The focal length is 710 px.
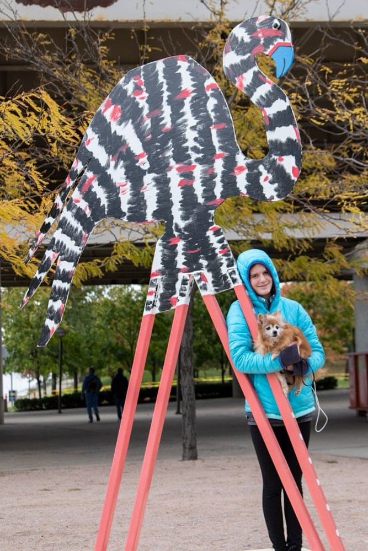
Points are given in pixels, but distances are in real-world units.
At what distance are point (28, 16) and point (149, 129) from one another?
8813 millimetres

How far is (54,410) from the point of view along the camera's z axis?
102 ft

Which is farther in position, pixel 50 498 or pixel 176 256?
pixel 50 498

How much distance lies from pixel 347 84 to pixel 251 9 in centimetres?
210

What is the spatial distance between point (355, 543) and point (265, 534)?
79 centimetres

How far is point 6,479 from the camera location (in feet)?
32.1

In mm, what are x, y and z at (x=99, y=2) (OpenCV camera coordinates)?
(-1454, -4679, 12188)

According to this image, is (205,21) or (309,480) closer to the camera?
(309,480)

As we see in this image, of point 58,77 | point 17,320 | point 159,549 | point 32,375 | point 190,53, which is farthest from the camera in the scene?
point 32,375

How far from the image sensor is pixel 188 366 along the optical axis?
1031 centimetres

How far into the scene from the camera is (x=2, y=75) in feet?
50.6

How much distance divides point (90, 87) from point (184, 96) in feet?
20.7

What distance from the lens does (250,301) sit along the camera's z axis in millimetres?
4203

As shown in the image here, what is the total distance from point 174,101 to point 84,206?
87 cm

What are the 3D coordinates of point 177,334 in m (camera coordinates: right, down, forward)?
(-0.04, 0.36, 4.30)

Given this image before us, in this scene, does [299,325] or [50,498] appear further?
[50,498]

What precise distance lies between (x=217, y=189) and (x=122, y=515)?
13.0 ft

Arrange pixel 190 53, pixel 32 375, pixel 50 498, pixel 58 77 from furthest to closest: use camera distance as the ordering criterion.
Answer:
pixel 32 375 → pixel 190 53 → pixel 58 77 → pixel 50 498

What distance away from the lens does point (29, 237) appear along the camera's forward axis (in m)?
9.04

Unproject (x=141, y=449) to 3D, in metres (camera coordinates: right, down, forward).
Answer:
(-0.76, 3.13, 12.81)

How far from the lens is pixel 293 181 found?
419cm

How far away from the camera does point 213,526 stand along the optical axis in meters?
6.25

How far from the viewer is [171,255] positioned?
4.41 metres
